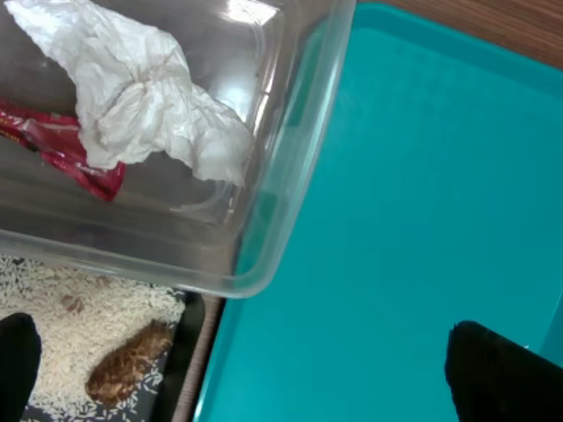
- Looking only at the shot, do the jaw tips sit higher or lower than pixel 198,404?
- Higher
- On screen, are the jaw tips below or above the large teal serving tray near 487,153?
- Below
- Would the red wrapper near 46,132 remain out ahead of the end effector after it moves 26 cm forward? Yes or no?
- No
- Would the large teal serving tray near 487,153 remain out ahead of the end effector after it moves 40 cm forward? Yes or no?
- No
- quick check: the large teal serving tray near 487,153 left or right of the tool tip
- Right
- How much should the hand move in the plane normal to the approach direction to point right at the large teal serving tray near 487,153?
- 19.5 cm to the right, then 5.3 cm down
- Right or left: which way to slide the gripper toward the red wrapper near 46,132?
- Left
